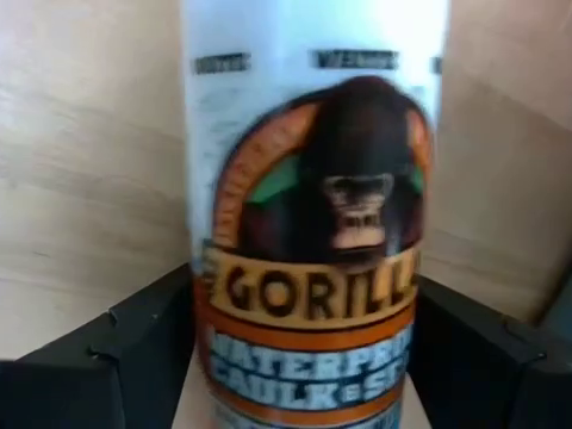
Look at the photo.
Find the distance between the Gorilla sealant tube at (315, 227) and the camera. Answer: 6.4 cm.
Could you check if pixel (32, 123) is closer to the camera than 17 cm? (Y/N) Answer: Y.
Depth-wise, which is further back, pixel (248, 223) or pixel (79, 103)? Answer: Pixel (79, 103).
